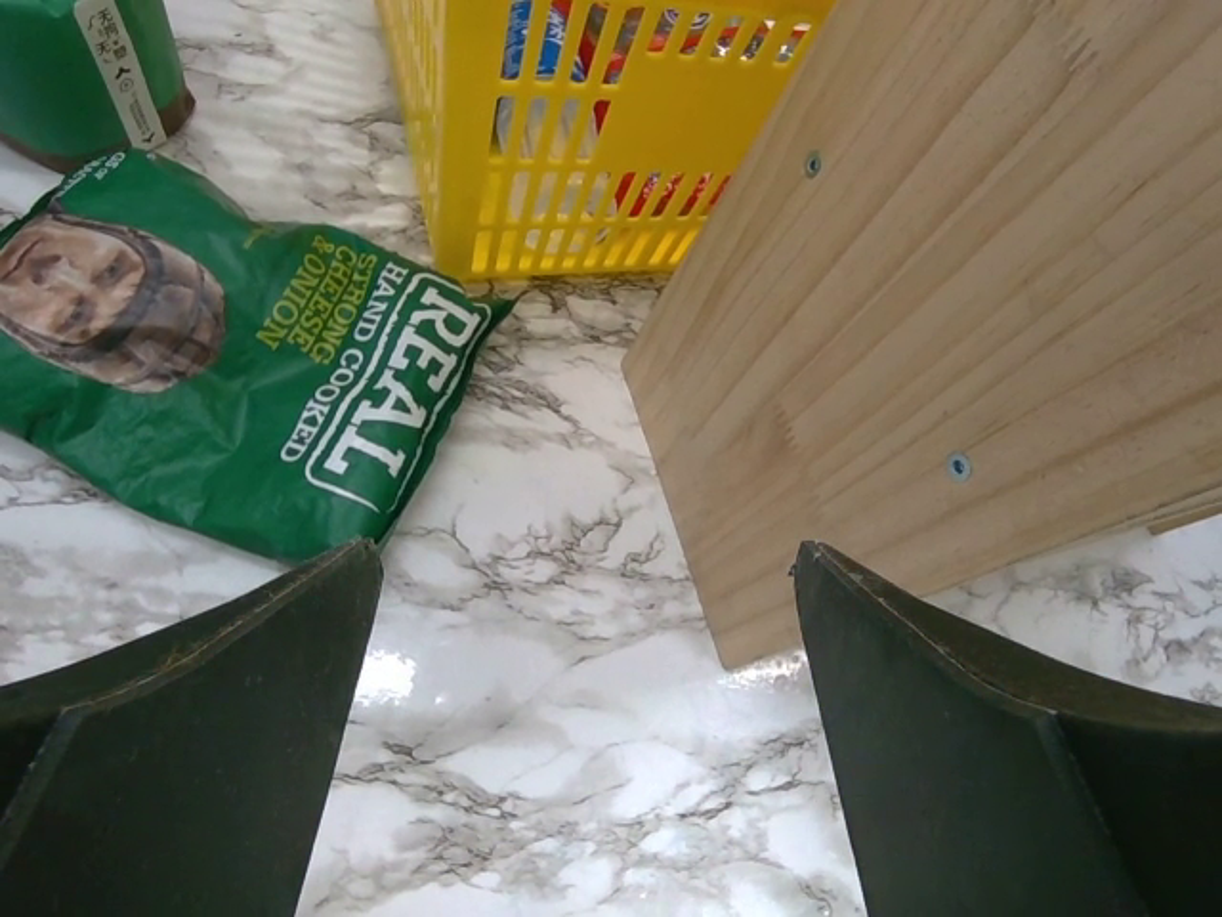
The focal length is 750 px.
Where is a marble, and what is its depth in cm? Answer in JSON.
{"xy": [558, 755], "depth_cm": 37.1}
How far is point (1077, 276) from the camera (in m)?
0.199
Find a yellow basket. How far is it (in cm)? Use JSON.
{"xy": [608, 172], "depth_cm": 39.1}
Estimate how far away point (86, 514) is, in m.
0.348
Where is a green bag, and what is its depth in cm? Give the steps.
Pixel: (252, 381)
Opposite edges: (147, 513), (275, 224)
Apparent size = √((275 − 147)² + (513 − 224)²) = 316 px
Real size ≈ 15.7 cm
Distance from the camera = focal length × real size ÷ apparent size = 750 × 15.7 ÷ 316 = 37.3 cm
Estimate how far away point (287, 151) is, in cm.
46.2
